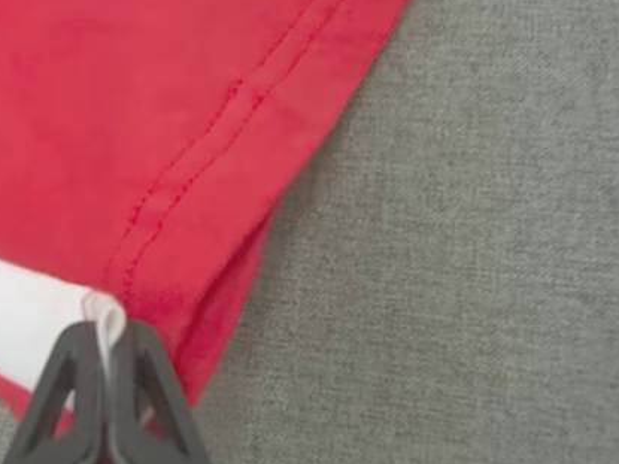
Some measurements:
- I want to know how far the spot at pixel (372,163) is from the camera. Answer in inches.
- 6.4 inches.
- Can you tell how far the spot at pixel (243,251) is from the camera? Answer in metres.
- 0.147 metres.
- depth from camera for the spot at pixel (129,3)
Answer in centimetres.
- 16.3 centimetres.
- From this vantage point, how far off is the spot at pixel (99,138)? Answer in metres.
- 0.155 metres.
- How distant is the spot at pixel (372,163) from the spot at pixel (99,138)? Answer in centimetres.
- 5.8 centimetres.
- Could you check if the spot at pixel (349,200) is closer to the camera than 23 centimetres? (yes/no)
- Yes.
